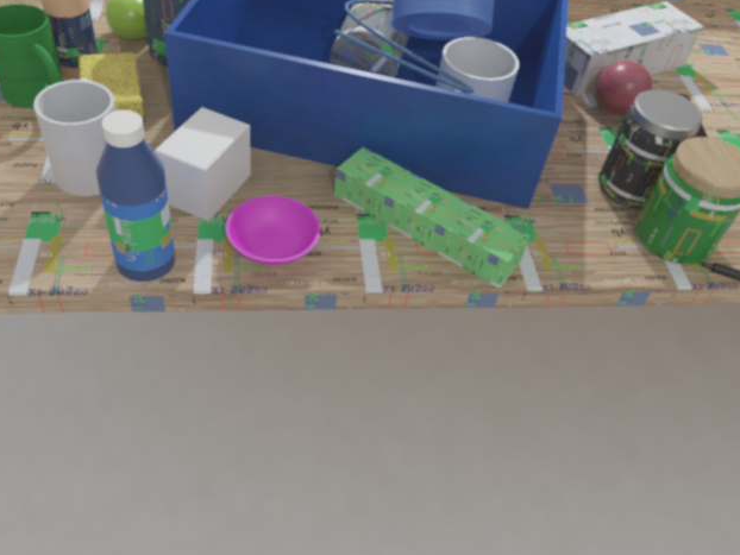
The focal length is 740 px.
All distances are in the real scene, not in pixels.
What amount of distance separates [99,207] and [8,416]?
2.234 ft

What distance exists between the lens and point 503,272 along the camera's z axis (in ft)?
2.290

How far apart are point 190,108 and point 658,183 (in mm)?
494

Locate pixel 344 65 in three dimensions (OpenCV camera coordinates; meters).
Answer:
(-0.030, -0.251, 0.871)

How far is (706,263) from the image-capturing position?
0.760m

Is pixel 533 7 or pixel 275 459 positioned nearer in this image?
pixel 533 7

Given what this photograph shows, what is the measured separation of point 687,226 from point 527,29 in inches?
14.75

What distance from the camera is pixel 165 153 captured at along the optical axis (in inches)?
27.17

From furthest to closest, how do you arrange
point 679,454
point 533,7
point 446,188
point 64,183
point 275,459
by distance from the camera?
point 679,454
point 275,459
point 533,7
point 446,188
point 64,183

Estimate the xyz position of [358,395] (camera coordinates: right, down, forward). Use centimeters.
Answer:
(-2.1, 21.4, 134.0)

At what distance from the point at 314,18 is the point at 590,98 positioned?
385mm

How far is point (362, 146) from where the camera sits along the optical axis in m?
0.782

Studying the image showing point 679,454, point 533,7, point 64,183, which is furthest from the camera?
point 679,454

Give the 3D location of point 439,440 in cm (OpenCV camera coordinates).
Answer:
(12.2, 28.7, 129.7)

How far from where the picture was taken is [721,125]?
947 millimetres

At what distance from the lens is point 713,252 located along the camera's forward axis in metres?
0.765

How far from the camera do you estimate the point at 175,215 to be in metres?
0.732

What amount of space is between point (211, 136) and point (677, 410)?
1076 millimetres

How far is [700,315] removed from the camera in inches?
61.62

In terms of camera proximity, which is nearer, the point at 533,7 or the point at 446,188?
the point at 446,188

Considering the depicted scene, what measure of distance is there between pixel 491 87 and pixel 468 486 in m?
0.719

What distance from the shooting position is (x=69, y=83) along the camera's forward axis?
2.344 ft

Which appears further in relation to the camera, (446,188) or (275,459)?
(275,459)
